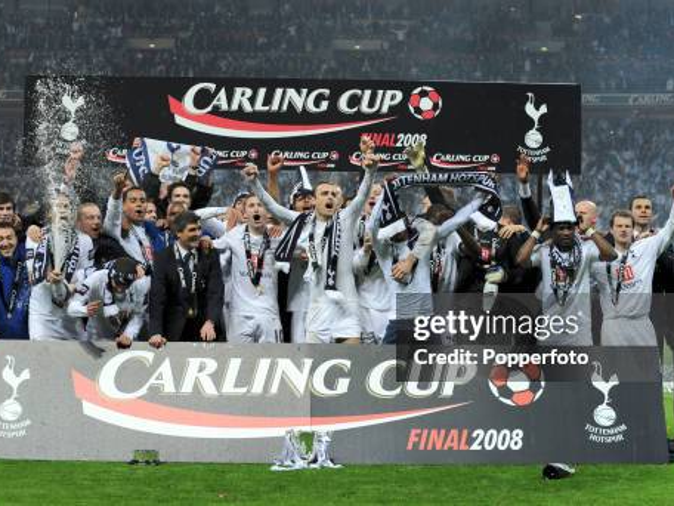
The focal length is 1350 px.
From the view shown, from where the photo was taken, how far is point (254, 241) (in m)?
10.9

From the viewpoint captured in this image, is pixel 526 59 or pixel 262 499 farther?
pixel 526 59

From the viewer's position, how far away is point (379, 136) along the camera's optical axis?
50.5ft

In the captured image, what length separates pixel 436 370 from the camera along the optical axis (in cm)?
947

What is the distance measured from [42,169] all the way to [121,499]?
21.7 feet

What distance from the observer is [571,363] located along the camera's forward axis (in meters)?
9.50

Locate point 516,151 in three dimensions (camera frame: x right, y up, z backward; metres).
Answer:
(2.00, 1.13, -15.07)

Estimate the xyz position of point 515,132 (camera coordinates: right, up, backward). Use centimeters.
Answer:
(197, 133, -1498)

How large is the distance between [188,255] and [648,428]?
3558 millimetres

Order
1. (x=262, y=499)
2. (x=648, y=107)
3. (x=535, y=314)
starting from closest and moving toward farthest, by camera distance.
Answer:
(x=262, y=499) < (x=535, y=314) < (x=648, y=107)

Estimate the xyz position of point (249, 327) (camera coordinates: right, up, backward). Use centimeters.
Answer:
(-70, -59, -1077)

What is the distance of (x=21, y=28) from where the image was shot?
47.6m

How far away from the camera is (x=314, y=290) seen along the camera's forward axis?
982 centimetres

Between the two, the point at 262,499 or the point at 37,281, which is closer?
the point at 262,499

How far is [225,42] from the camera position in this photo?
157ft

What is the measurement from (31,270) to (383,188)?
2.72 meters

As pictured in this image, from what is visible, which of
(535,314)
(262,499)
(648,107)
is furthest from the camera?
(648,107)

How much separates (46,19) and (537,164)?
36218mm

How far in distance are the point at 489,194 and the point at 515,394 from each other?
164cm

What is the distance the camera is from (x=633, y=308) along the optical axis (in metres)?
10.4

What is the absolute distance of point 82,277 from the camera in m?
10.1

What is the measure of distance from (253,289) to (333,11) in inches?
1532
